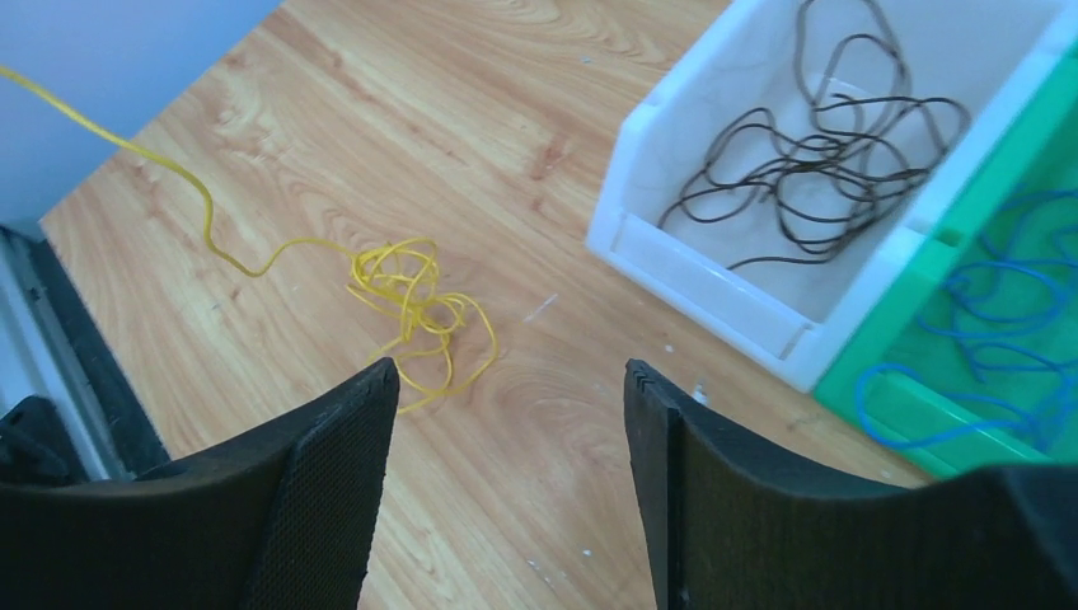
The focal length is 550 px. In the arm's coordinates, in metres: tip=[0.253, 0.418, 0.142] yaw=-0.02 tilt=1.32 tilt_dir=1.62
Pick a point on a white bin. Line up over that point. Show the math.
White bin: at (783, 310)
Going straight down, the gripper lands at: (589, 455)
Gap right in the picture ≈ 0.088 m
Gap up in the picture ≈ 0.045 m
Picture right, in the arm's axes = (cos(yaw), sin(yaw)) = (cos(-0.02), sin(-0.02)) = (1.000, -0.020)
Picture up, in the arm's axes = (-sin(yaw), cos(yaw)) = (0.020, 1.000)
Move = gap right × picture right + gap up × picture up = 0.088 × (1.000, -0.020) + 0.045 × (0.020, 1.000) = (0.089, 0.043) m
Target = tip + move = (0.253, 0.418) + (0.089, 0.043) = (0.342, 0.461) m
Distance to move = √(0.089² + 0.043²) = 0.099 m
Lined up to begin with (within 0.02 m)? 0.099 ≥ 0.02, so no
